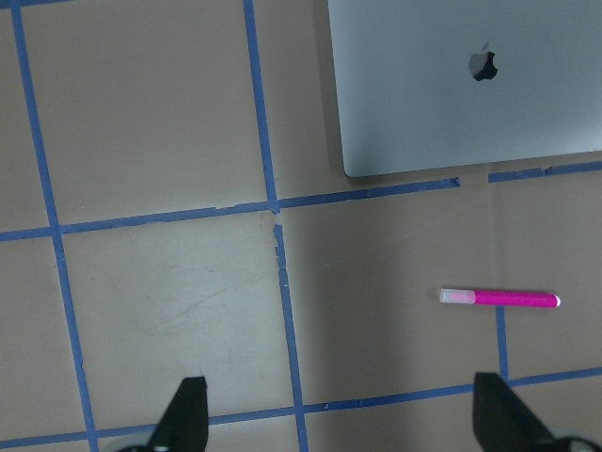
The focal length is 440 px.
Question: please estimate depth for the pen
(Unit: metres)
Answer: 0.482 m

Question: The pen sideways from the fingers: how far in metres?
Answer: right by 0.200 m

